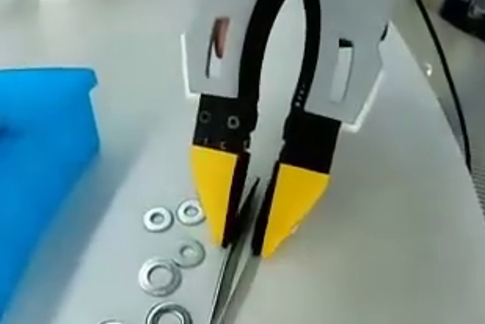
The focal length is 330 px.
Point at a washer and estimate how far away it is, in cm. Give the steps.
Pixel: (167, 309)
Edges: (146, 323), (192, 323)
Apparent size = 192 − 146 = 46 px
Physical size ≈ 2.0 cm
Distance from the camera = focal length × physical size ÷ apparent size = 330 × 2.0 ÷ 46 = 14.3 cm
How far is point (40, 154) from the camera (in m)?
0.14
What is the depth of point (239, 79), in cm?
12.4
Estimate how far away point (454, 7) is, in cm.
323.6
